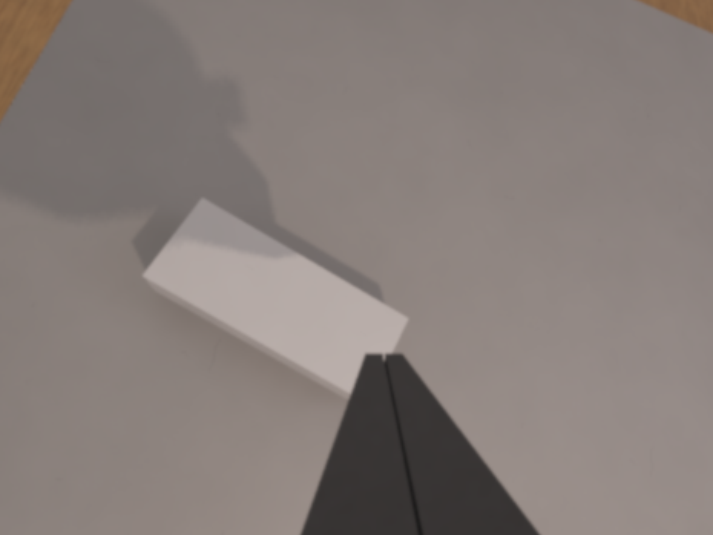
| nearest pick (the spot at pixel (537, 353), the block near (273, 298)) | The block near (273, 298) |
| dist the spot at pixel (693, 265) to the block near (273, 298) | 0.318 m |
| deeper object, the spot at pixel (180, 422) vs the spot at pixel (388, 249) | The spot at pixel (388, 249) |
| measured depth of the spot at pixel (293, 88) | 0.283 m |
